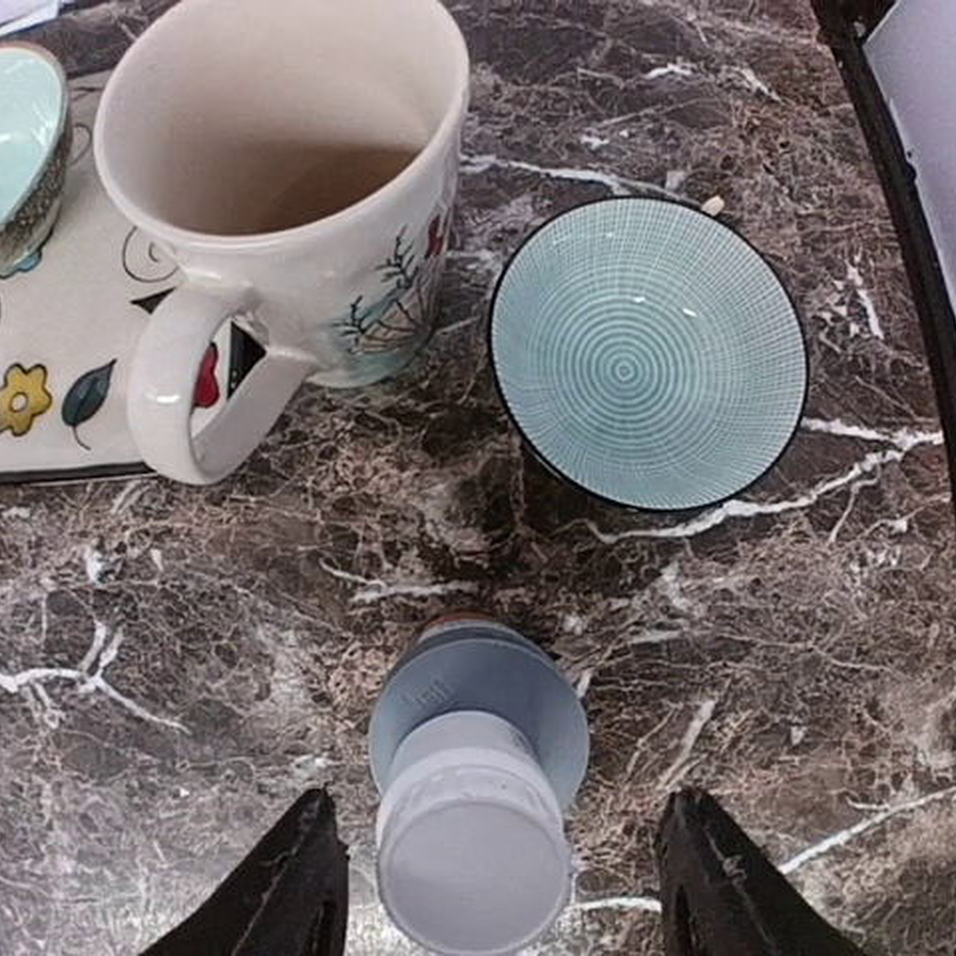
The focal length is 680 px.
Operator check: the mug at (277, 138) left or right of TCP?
Compared with the jaws, the mug at (277, 138) is off to the left.
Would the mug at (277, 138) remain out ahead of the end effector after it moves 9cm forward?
Yep
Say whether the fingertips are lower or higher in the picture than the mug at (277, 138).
The fingertips are lower in the picture.
